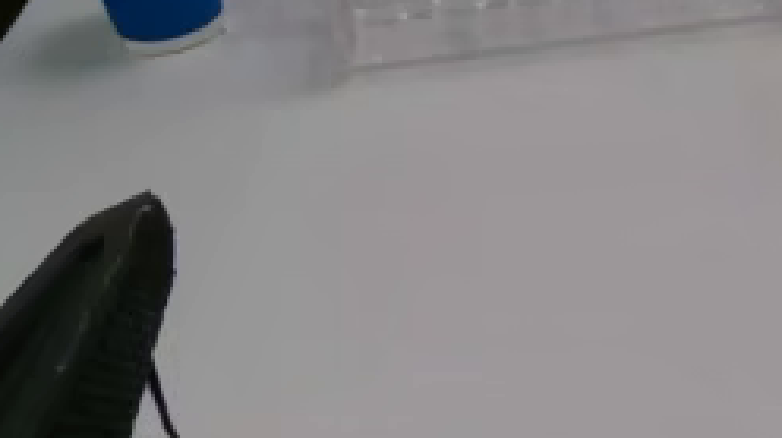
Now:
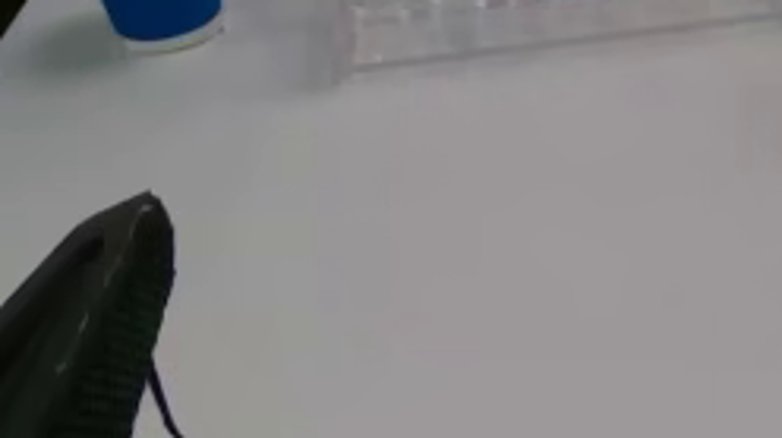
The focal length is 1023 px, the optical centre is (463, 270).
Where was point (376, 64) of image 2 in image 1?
[377, 65]
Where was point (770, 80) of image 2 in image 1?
[770, 81]
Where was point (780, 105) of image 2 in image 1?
[779, 106]
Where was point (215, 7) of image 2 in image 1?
[217, 9]
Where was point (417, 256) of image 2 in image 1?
[418, 257]
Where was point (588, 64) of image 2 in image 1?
[587, 65]
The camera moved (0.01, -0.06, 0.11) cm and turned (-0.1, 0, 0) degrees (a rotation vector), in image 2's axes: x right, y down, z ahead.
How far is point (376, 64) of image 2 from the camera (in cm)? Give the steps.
In image 1: (377, 65)
Lens distortion: small
Without the rotation = (377, 65) rotated by (0.1, 0, 0) degrees = (377, 63)
Parallax in x = 377 - 376 = 1 px, too small to triangulate
Depth by eye ≈ 50.1 cm
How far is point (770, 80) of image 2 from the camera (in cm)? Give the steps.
In image 1: (770, 81)
Lens distortion: small
Without the rotation = (770, 81) rotated by (0.1, 0, 0) degrees = (770, 79)
Parallax in y = 79 - 80 = -1 px, too small to triangulate
Depth by eye ≈ 45.1 cm
